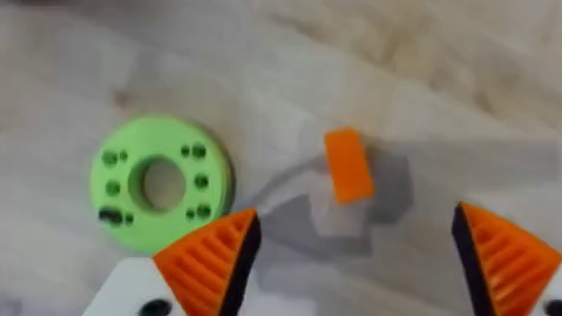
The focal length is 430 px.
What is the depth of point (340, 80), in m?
0.297
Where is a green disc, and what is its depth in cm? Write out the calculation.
Location: (150, 139)
Edges: (98, 211), (217, 145)
Apparent size = √((217 − 98)² + (211 − 145)²) = 136 px
Physical size ≈ 8.6 cm
Distance = focal length × physical size ÷ apparent size = 430 × 8.6 ÷ 136 = 27.2 cm
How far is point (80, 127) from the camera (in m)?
0.295
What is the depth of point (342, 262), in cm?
30.4
